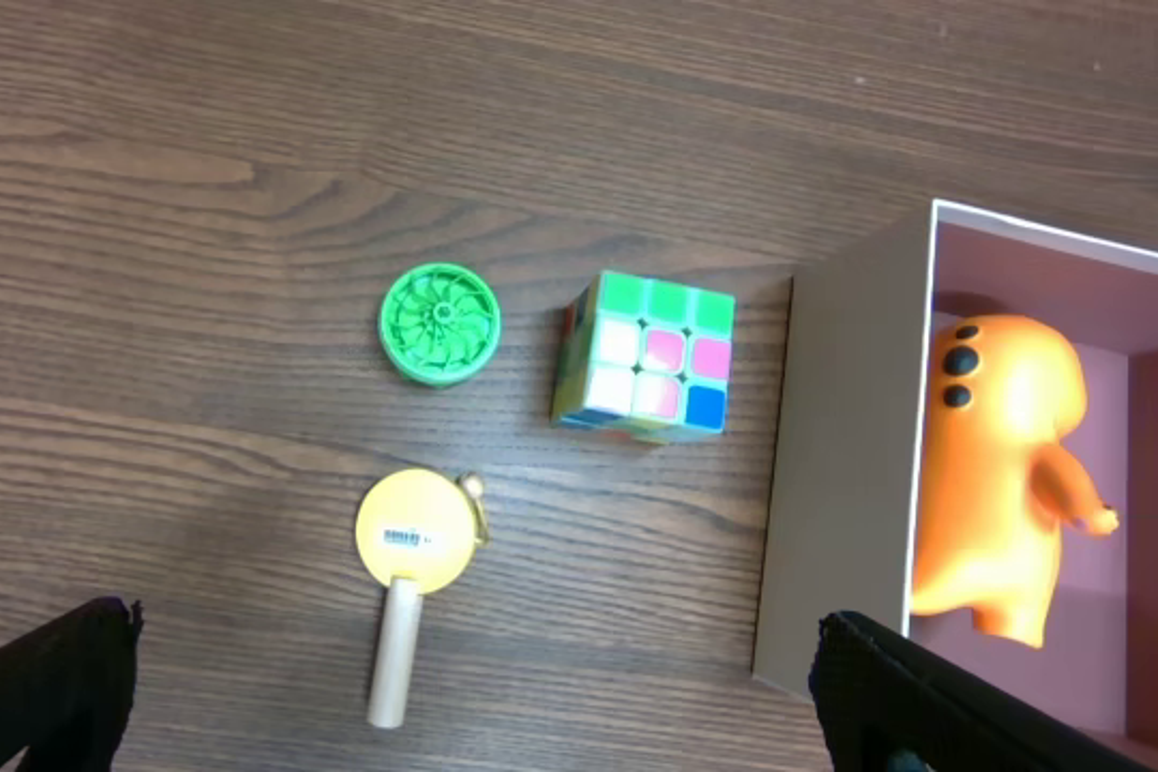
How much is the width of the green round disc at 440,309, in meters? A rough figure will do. 0.05 m
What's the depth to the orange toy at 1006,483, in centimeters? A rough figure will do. 27 cm
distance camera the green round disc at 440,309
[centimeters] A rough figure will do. 29 cm
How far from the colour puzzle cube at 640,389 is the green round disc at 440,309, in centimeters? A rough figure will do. 9 cm
